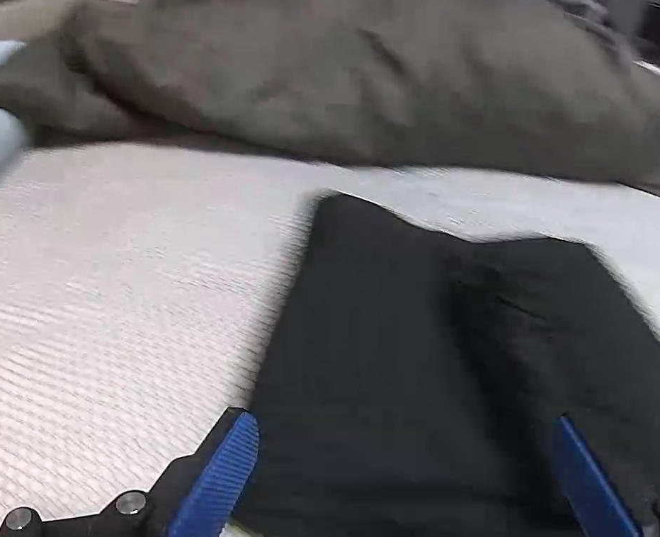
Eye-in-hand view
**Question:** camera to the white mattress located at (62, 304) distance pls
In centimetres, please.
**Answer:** about 34.2 centimetres

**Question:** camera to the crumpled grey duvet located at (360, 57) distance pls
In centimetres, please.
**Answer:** about 59.2 centimetres

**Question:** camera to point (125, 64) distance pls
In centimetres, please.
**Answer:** about 57.8 centimetres

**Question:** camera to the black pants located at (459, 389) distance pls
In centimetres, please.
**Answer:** about 26.3 centimetres

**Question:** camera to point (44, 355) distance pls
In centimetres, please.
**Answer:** about 29.0 centimetres

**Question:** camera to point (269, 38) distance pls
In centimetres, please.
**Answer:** about 59.1 centimetres

